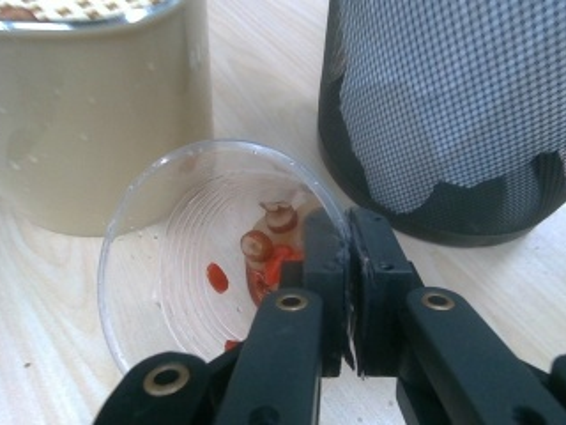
How much farther off is the surface at [543, 169] than the surface at [370, 220]? Reply in plain English.
8.3 cm, approximately.

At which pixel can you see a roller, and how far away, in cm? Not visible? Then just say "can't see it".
can't see it

Tell me the distance from the camera to the surface at [103, 181]. Reply in plain English.
About 19.7 cm.

